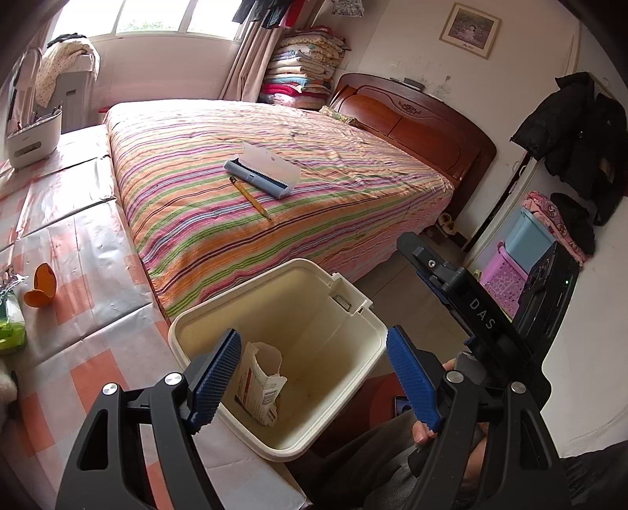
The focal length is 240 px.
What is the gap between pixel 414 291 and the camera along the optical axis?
1.26m

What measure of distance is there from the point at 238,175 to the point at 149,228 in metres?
0.21

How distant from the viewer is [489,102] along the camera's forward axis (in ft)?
4.11

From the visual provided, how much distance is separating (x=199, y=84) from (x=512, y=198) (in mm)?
2999

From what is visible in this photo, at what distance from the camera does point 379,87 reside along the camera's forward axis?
1.79 metres

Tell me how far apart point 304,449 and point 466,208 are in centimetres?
214.0

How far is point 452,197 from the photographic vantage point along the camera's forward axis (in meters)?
1.74

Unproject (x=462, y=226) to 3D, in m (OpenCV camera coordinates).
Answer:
(1.296, -0.346, 1.790)

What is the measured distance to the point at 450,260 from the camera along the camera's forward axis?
162.6cm

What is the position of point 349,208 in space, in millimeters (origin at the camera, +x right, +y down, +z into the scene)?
(83, -137, 549)

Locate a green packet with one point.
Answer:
(10,327)

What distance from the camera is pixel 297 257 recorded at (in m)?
0.46

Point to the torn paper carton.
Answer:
(260,383)

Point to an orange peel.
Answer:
(41, 284)

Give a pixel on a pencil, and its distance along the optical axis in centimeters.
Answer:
(251, 198), 40.0 centimeters

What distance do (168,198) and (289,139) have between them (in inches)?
23.64

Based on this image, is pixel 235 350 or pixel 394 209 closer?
pixel 235 350

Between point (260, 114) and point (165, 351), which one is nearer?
point (165, 351)

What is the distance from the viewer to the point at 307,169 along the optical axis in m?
0.60

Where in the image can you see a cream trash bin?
[369,353]

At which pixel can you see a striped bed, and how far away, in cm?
(274, 188), 42.6 cm

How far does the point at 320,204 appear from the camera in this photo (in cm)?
48.2
